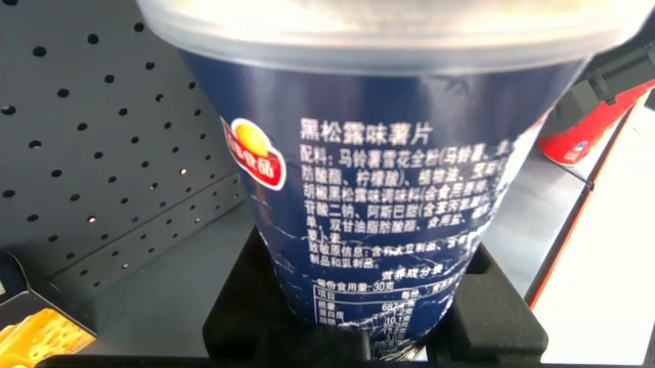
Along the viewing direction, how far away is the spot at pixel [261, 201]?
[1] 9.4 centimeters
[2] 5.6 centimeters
[2] 5.6 centimeters

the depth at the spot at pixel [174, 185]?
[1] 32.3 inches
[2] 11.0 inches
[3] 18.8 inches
[2] 11.0 inches

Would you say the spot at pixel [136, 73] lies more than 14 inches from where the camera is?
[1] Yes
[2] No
[2] No

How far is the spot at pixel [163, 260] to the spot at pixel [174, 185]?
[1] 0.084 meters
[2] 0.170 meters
[1] 0.084 meters

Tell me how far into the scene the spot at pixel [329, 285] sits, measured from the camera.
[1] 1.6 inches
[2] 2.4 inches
[2] 2.4 inches

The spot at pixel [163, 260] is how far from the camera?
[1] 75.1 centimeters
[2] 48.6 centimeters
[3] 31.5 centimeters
[3] 31.5 centimeters

